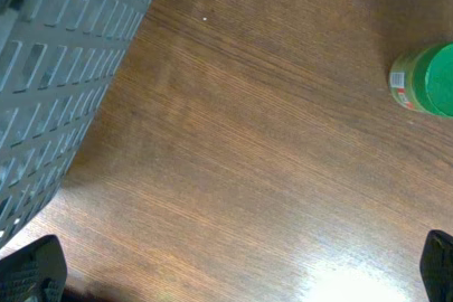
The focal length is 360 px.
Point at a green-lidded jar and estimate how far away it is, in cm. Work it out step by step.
Position in the image: (447, 77)
Edge pixels: (446, 44), (446, 116)
Span in pixels = 116 - 44 = 72 px
Actual span ≈ 6.1 cm
Distance = focal length · actual span / span in pixels = 360 · 6.1 / 72 = 30.5 cm
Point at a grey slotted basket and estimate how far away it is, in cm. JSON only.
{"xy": [29, 66], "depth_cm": 18.3}
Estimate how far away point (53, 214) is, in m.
0.41
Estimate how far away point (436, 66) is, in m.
0.30
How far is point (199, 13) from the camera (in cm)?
38.3
